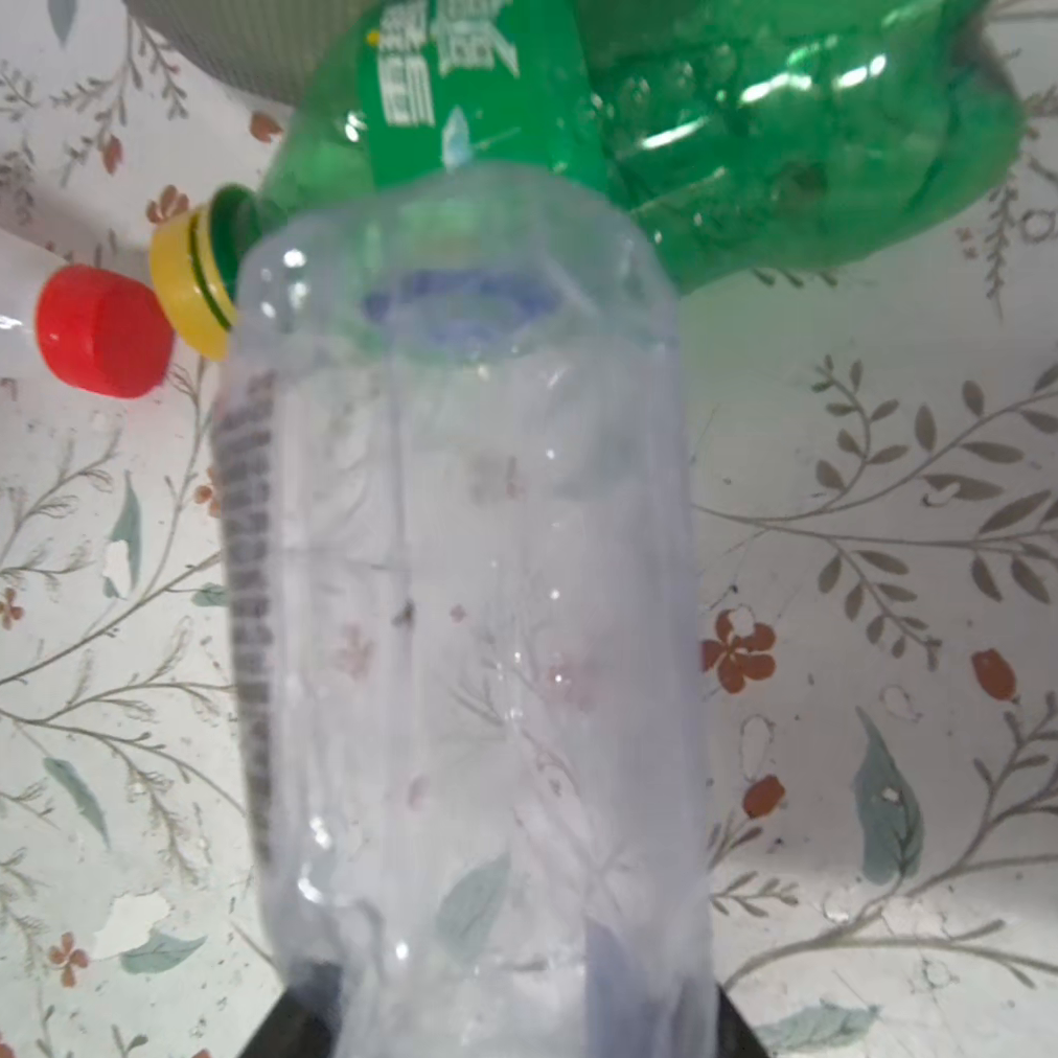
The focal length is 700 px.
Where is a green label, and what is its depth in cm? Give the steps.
Pixel: (475, 81)
Endpoints: (360, 95), (591, 95)
Apparent size = 591 - 360 = 231 px
True size ~ 3.9 cm
Depth = focal length * true size / apparent size = 700 * 3.9 / 231 = 11.8 cm
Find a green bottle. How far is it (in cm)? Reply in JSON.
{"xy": [781, 133], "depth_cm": 11.6}
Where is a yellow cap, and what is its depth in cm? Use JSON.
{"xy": [189, 284], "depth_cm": 15.3}
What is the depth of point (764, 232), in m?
0.127
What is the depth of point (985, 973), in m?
0.138
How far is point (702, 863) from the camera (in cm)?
15.5
